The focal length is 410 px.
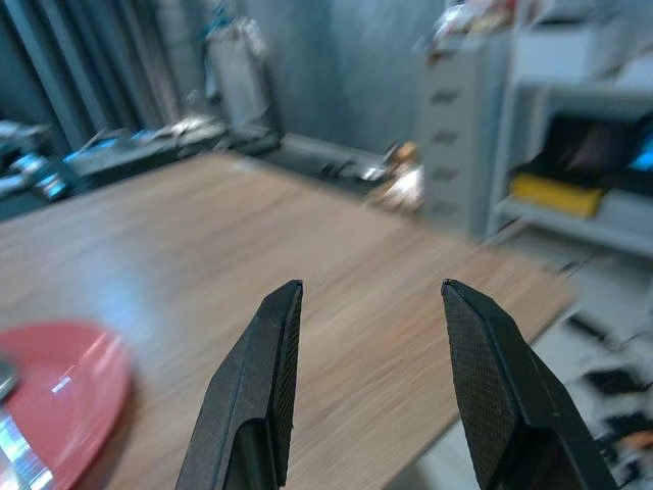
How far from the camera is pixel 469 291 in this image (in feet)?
0.319

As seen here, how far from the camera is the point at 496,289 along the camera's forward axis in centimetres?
31.2

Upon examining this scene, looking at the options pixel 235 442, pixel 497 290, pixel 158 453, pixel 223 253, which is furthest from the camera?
pixel 223 253

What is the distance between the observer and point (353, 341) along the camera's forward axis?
0.949 feet

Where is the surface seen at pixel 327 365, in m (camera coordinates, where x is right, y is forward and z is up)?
(0.000, 0.273, -0.084)

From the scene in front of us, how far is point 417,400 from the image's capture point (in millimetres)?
239

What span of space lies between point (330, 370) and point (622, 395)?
3.216ft

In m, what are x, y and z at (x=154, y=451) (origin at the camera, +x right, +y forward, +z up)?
(-0.094, 0.227, -0.117)

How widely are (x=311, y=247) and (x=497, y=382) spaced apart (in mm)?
348

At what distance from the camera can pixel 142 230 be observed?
1.711ft

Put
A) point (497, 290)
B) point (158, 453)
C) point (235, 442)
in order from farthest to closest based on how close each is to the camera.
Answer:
1. point (497, 290)
2. point (158, 453)
3. point (235, 442)

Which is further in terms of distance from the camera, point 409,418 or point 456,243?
point 456,243

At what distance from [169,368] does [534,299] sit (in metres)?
0.259

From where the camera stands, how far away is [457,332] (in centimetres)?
9.4

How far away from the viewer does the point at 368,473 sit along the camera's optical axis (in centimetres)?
20.7

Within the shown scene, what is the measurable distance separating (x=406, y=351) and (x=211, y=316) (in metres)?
0.161

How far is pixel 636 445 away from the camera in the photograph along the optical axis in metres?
0.830

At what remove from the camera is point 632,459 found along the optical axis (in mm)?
804

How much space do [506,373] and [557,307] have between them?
24.9cm

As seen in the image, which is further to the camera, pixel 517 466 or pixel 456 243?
pixel 456 243

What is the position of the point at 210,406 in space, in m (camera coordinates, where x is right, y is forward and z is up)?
(-0.019, 0.069, -0.028)

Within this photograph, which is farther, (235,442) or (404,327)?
(404,327)
